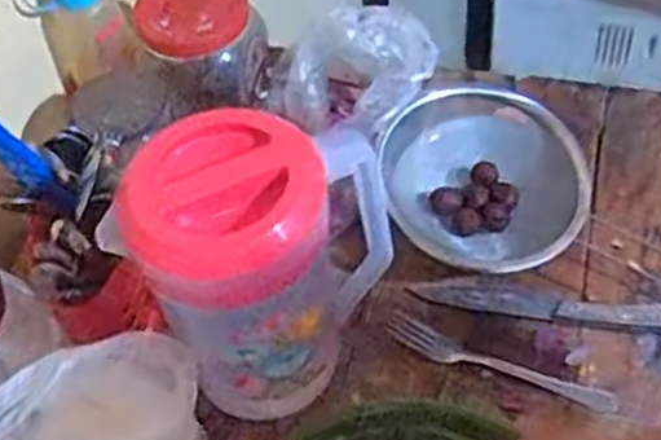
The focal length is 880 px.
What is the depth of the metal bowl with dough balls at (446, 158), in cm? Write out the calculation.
Opposite edges: (381, 178), (593, 180)
Physical span ≈ 17.9 cm
Span in pixels = sqrt((593 - 381)^2 + (180 - 178)^2) = 212 px
Depth = focal length * physical span / span in pixels = 880 * 17.9 / 212 = 74.3 cm
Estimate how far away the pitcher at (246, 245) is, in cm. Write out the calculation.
Opposite edges: (246, 109), (246, 421)
Physical span ≈ 21.5 cm
Span in pixels = 421 - 109 = 312 px
Depth = focal length * physical span / span in pixels = 880 * 21.5 / 312 = 60.6 cm
